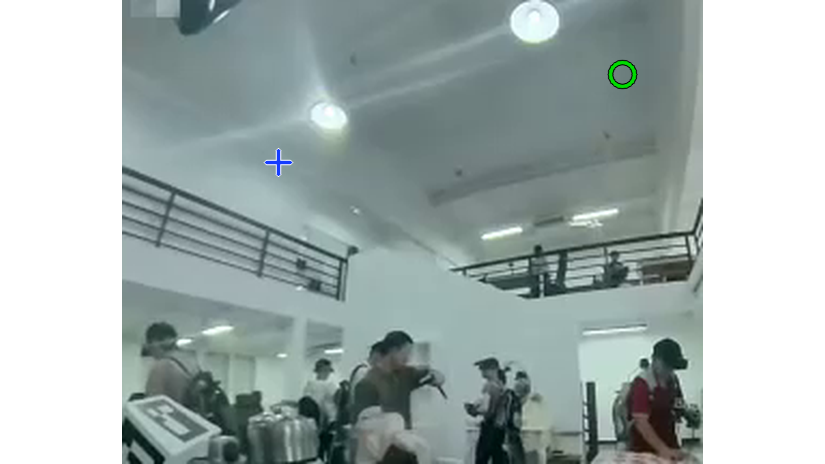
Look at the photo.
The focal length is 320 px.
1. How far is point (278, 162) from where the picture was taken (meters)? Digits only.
6.1
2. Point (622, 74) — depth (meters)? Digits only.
4.3
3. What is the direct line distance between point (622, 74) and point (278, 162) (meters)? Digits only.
5.7
